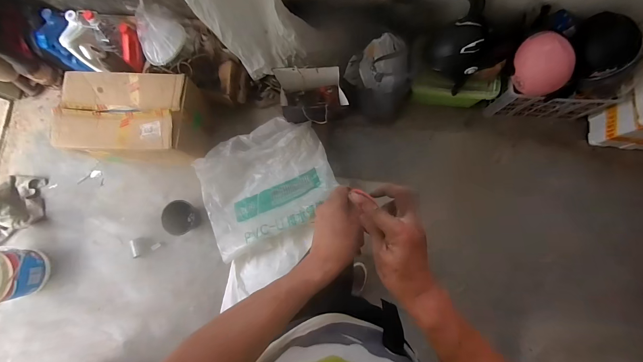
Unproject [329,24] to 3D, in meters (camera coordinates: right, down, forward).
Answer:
(0.035, -0.702, 1.313)

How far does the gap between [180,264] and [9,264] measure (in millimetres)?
706

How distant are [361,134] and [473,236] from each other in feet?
2.663

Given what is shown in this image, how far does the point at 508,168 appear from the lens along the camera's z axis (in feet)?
4.738

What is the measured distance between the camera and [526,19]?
1.210 metres

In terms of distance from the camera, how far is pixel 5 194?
1.526m

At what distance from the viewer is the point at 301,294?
374 mm

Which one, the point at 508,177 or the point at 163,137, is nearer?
the point at 163,137

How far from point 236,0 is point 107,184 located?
1.141 metres

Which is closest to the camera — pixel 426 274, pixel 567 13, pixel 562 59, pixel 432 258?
pixel 426 274

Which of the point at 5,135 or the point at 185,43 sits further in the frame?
the point at 5,135

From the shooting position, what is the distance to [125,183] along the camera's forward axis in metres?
1.463

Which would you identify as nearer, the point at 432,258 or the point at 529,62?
the point at 529,62

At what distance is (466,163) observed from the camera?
1498mm

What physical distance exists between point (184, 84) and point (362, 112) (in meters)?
0.804

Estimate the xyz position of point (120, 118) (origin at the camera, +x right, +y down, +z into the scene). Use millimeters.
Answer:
(-888, -274, 1297)

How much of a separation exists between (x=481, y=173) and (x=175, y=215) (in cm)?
152.8

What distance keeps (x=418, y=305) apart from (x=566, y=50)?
123.9cm

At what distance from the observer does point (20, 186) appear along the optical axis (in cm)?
149.5

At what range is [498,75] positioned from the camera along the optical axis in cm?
127.3

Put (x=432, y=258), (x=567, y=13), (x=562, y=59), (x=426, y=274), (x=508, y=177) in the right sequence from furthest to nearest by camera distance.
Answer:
(x=432, y=258), (x=508, y=177), (x=567, y=13), (x=562, y=59), (x=426, y=274)

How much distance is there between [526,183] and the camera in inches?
56.14

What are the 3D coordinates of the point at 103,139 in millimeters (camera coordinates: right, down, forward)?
(-1000, -187, 1342)
